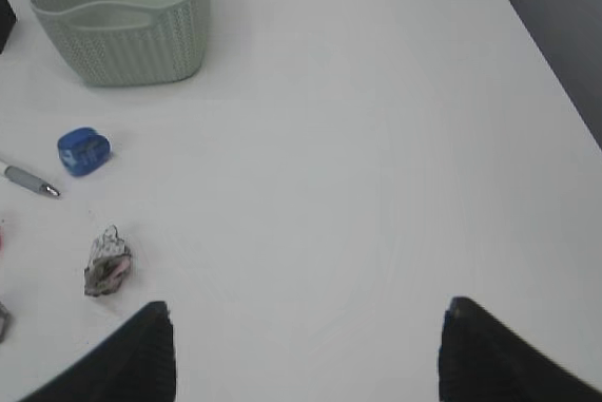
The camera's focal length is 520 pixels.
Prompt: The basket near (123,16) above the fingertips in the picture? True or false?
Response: True.

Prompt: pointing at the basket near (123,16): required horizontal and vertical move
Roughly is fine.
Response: I'd say 15cm left and 4cm up.

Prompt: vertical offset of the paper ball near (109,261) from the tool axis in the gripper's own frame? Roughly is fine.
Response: Move 11cm down.

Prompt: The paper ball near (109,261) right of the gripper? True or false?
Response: False.

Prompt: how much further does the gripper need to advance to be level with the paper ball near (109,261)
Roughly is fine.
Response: 22cm ahead.

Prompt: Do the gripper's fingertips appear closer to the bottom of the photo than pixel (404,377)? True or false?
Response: False.

